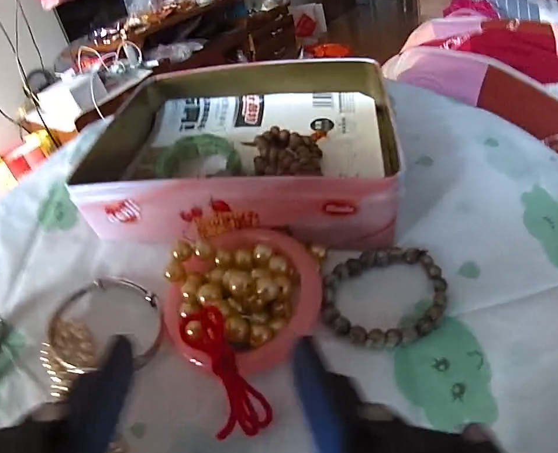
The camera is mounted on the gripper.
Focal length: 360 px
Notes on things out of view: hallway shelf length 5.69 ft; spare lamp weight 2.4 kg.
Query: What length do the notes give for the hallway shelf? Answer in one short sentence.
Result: The notes give the hallway shelf's length as 5.69 ft.
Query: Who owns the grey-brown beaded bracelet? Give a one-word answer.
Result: Unknown
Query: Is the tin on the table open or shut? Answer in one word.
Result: Open
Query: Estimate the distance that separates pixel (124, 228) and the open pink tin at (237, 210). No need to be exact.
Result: 78 millimetres
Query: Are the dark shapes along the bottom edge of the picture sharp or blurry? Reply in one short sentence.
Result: They are blurry and out of focus.
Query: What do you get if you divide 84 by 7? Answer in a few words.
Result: It comes to 12.
